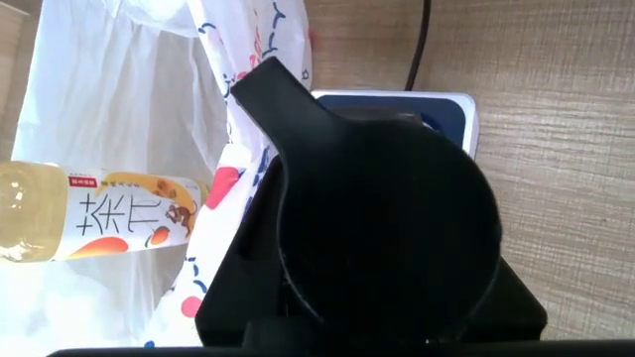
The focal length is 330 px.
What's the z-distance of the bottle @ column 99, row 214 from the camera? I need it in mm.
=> Estimated at 211 mm.
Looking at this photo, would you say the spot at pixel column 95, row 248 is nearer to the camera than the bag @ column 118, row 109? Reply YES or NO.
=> YES
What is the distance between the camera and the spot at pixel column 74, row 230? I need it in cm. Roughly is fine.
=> Looks like 20 cm.
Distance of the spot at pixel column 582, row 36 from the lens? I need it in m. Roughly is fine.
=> I'd estimate 0.20 m.
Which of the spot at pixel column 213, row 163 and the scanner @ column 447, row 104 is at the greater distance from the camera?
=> I think the spot at pixel column 213, row 163.
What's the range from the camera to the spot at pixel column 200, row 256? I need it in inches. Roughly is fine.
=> I'd estimate 8 in.
